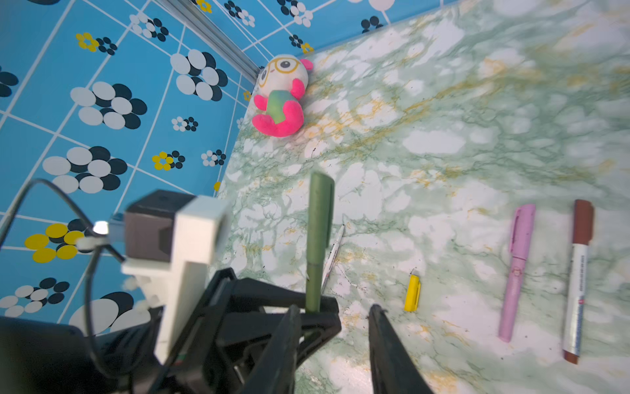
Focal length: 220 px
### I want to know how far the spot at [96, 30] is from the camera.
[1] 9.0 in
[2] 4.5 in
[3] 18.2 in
3

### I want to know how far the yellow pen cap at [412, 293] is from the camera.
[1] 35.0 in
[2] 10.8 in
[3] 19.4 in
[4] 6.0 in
2

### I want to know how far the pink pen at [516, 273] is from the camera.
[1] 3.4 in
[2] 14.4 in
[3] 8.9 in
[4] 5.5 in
3

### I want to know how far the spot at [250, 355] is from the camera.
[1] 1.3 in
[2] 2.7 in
2

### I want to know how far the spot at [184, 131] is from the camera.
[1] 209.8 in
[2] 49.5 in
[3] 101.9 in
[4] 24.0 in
4

